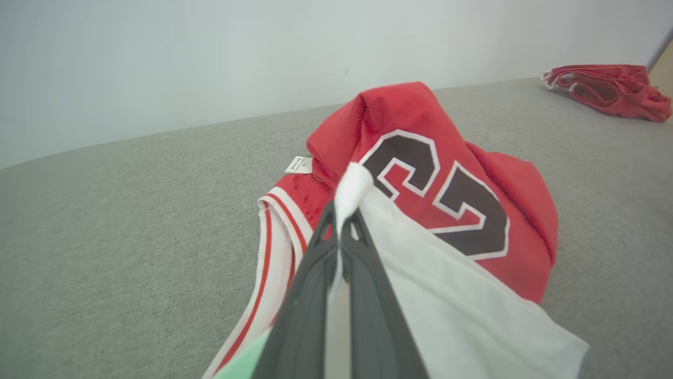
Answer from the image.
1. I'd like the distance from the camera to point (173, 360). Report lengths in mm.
About 135 mm.
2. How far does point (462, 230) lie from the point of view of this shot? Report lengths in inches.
5.0 in or so.
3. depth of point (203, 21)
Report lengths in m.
It's roughly 0.384 m from the lens.
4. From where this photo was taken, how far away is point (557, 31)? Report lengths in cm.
It's about 62.7 cm away.
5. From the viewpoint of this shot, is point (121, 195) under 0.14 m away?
No.
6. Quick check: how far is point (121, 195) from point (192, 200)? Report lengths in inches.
About 2.9 in, straight-line.
